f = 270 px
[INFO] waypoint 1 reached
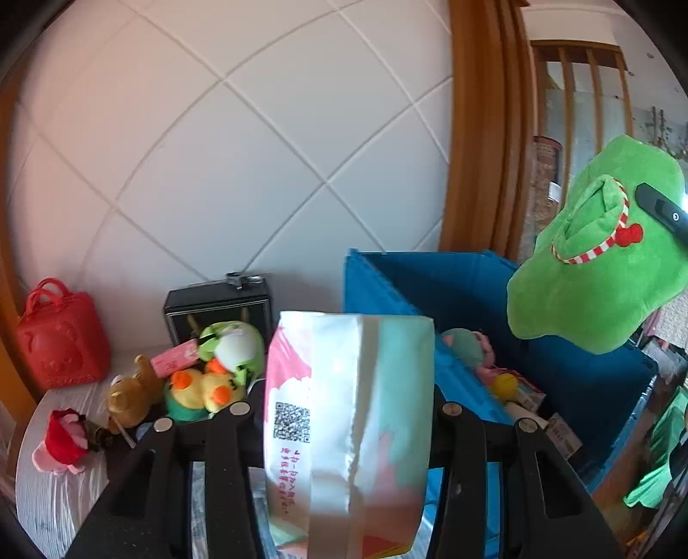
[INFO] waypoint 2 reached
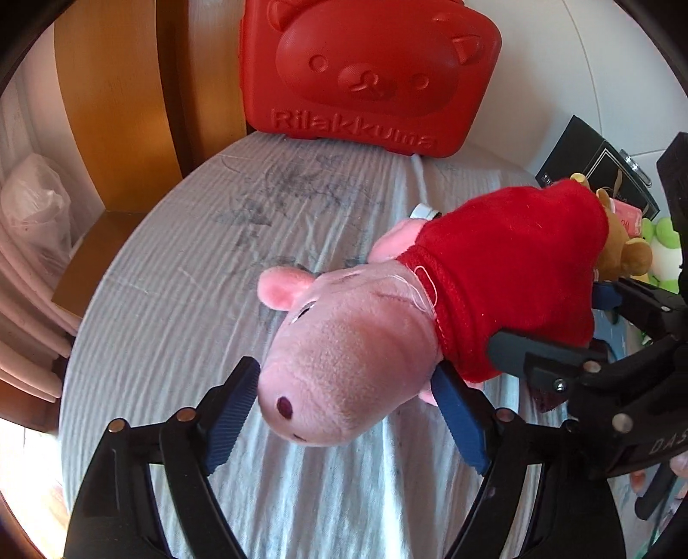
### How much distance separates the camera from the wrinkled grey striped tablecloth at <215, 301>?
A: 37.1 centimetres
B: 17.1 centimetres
B

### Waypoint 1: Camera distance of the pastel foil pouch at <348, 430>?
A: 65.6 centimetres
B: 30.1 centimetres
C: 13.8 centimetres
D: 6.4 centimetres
D

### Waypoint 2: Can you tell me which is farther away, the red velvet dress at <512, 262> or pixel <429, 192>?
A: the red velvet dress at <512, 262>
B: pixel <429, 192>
B

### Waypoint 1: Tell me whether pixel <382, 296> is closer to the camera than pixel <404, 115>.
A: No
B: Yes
B

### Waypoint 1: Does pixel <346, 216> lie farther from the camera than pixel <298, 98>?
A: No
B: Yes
B

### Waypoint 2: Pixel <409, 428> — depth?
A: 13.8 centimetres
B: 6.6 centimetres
A

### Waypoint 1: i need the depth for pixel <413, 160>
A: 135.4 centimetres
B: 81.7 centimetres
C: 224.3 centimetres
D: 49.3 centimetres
B

